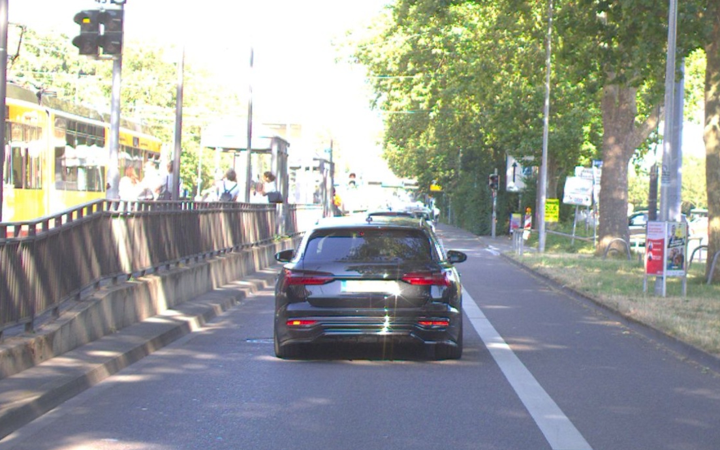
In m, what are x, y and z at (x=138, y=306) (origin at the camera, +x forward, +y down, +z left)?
(24.30, 0.88, 2.40)

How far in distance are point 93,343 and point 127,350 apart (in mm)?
545

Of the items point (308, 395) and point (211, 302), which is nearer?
point (308, 395)

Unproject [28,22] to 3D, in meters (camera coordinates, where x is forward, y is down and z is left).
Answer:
(18.55, -1.66, 2.73)

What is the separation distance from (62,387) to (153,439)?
2640 millimetres

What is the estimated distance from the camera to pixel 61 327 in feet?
64.1

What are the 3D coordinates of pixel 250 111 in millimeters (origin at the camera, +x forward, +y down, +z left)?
(54986, -2762, 2689)

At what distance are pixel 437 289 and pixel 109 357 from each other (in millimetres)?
3226

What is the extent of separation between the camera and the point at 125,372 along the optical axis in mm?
19477

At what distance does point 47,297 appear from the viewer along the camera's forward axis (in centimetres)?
1930

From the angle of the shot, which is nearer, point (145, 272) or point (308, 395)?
point (308, 395)

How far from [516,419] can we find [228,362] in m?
5.55

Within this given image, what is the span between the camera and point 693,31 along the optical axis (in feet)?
156

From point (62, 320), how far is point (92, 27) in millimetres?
7178

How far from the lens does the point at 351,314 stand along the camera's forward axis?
2090 cm

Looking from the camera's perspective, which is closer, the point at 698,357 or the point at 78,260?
the point at 78,260

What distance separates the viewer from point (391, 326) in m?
20.9

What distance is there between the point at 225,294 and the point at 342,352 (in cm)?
1056

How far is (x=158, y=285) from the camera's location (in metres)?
26.3

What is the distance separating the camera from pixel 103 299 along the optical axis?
22.2 metres

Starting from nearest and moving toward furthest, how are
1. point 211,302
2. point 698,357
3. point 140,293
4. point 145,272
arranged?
point 698,357 < point 140,293 < point 145,272 < point 211,302

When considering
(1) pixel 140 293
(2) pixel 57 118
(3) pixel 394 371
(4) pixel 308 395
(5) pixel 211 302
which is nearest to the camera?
(4) pixel 308 395

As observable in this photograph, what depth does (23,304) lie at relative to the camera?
718 inches
